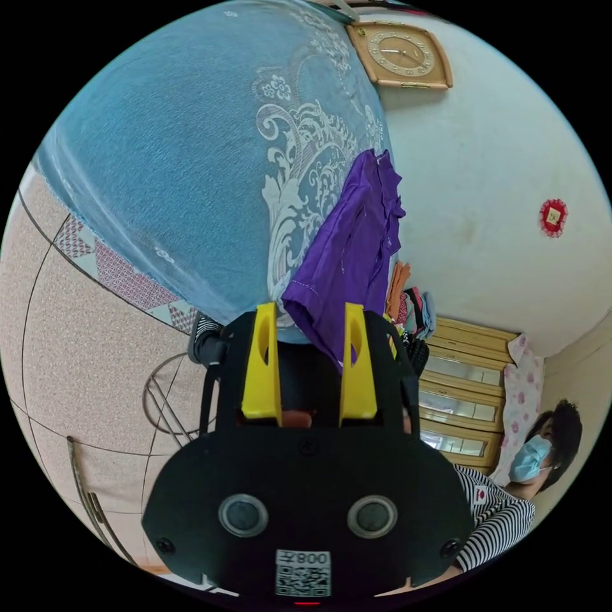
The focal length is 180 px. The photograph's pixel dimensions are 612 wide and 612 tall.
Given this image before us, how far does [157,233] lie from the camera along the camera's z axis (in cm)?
12.4

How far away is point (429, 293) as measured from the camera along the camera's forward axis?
1.99 metres

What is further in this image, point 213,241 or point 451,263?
point 451,263

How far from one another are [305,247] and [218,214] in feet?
0.53

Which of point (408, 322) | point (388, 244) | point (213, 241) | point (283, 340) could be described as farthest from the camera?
point (408, 322)

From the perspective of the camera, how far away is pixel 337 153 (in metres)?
0.32

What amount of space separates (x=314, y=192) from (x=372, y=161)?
0.45 m

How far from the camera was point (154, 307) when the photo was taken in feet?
2.05

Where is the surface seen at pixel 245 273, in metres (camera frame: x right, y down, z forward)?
(-0.077, -0.047, 0.206)

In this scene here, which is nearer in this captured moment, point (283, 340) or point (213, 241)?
point (213, 241)

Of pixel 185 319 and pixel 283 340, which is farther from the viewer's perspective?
pixel 185 319

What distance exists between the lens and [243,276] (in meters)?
0.21

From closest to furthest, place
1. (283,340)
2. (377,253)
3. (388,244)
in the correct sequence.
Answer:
(283,340) → (377,253) → (388,244)

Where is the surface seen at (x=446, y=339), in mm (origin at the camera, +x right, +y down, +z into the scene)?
(1925, 384, 2043)

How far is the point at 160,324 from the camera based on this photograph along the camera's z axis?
665 millimetres

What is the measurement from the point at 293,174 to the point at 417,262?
1.88 meters

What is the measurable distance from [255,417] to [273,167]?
0.26 m

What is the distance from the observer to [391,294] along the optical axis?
1.42 meters

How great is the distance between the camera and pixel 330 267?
305 millimetres

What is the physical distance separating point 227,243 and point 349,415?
0.19 metres

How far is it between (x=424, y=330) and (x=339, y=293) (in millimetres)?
1995

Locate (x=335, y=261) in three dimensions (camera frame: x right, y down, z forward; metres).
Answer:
(0.050, -0.094, 0.321)

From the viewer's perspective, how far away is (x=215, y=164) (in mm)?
120
